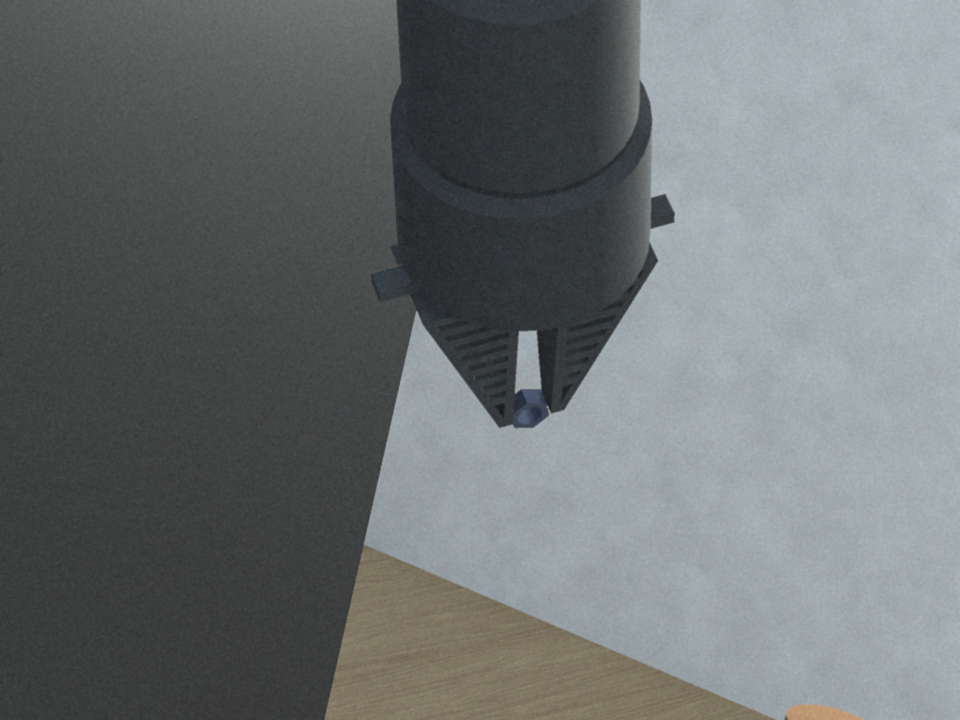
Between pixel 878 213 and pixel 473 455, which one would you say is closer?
pixel 878 213

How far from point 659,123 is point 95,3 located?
7.885 feet

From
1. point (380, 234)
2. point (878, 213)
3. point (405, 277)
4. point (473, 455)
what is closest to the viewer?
point (405, 277)

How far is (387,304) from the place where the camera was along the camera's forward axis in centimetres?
159.0

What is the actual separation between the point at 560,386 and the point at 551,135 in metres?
0.164

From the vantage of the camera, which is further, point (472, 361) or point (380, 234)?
point (380, 234)

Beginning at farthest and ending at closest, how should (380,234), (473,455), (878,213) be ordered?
(473,455), (878,213), (380,234)

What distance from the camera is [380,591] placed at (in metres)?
3.901

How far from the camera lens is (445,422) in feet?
12.960

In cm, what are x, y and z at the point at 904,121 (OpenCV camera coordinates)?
(40.4, -22.7, 363.9)

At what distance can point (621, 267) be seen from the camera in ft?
3.942

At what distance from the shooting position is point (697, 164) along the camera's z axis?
3.759 meters

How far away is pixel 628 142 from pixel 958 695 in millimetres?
2587

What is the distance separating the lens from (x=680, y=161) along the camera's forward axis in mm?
3768

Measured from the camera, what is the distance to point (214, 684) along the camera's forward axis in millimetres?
1592

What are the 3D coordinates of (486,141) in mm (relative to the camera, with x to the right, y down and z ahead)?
(2, -65, 1142)

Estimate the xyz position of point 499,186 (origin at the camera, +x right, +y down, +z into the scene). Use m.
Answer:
(0.006, -0.052, 1.157)

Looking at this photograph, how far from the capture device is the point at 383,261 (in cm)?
157.8

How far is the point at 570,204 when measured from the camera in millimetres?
1163

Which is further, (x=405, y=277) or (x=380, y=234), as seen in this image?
(x=380, y=234)

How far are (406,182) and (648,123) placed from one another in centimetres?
7.7

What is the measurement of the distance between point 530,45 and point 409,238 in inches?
4.47

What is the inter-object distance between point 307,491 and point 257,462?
0.040 meters
